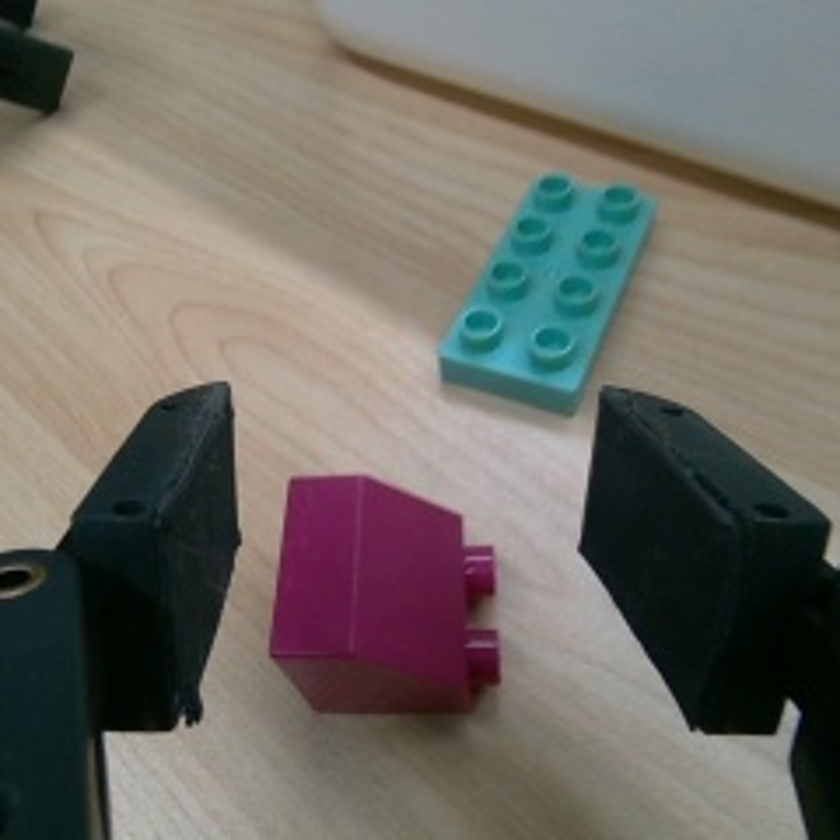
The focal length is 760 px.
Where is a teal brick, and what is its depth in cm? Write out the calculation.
Location: (519, 344)
Endpoints: (489, 263), (612, 313)
Size in the image = √((612 - 489)² + (313 - 263)²) = 133 px
True size ≈ 3.0 cm
Depth = focal length · true size / size in the image = 760 · 3.0 / 133 = 17.1 cm
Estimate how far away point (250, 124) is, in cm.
25.5
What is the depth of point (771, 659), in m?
0.074
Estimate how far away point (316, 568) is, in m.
0.121
